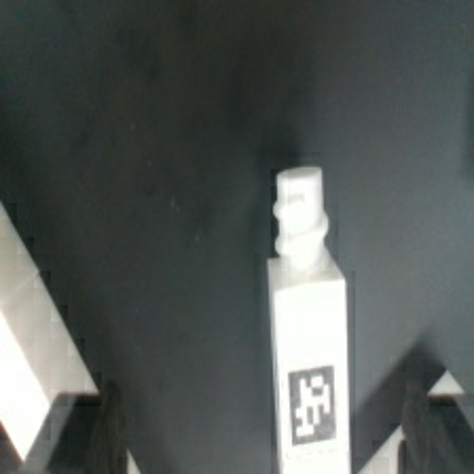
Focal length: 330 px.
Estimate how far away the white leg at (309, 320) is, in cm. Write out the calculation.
Actual size ≈ 3.2 cm
Edges: (272, 322), (346, 319)
Size in the image = √((346 - 272)² + (322 - 319)²) = 74 px
Distance from the camera = focal length · actual size / size in the image = 330 · 3.2 / 74 = 14.3 cm
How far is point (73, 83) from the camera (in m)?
0.157
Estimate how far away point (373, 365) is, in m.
0.175
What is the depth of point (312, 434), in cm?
15.0
